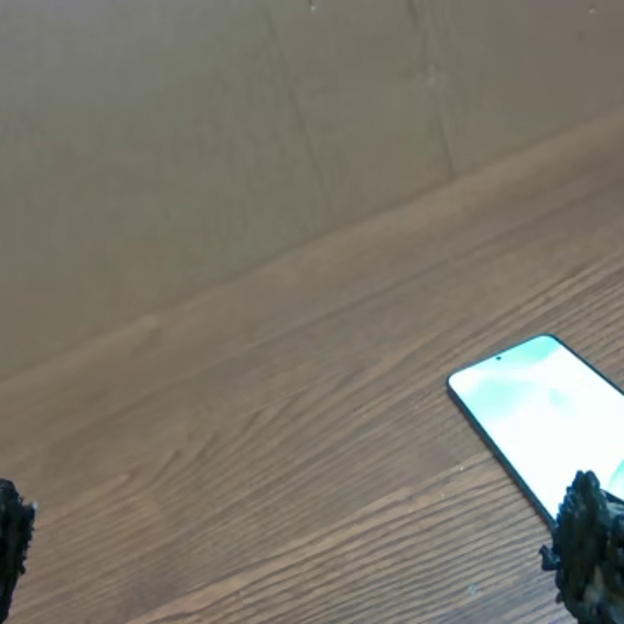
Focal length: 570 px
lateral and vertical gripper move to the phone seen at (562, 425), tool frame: right: 5.5 inches and down: 4.4 inches
